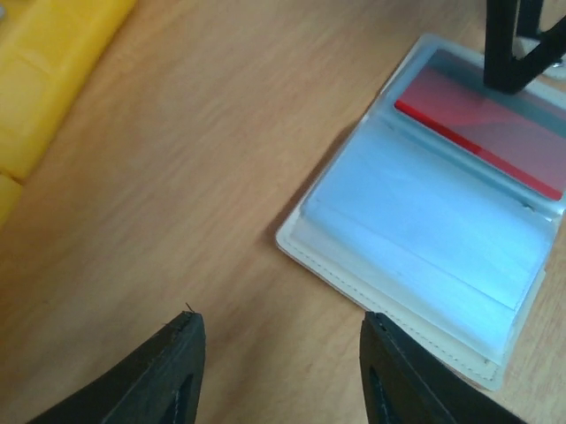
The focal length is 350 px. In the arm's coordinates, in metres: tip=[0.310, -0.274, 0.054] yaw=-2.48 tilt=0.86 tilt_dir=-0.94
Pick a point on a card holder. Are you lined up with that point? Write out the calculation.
Card holder: pixel (435, 238)
Going straight down, the gripper lands at: (277, 340)
Offset right in the picture: about 0.068 m
Offset up in the picture: about 0.043 m
Picture right, in the arm's axes = (cos(yaw), sin(yaw)) = (cos(-2.48), sin(-2.48)) = (-0.789, -0.614)
Picture up, in the arm's axes = (-sin(yaw), cos(yaw)) = (0.614, -0.789)
Move = offset right * picture right + offset up * picture up = 0.068 * (-0.789, -0.614) + 0.043 * (0.614, -0.789) = (-0.027, -0.076) m
New position = tip + move = (0.310, -0.274) + (-0.027, -0.076) = (0.283, -0.350) m
Length of the move = sqrt((-0.027)^2 + (-0.076)^2) = 0.081 m
Lined up (within 0.02 m)? 0.081 >= 0.02, so no
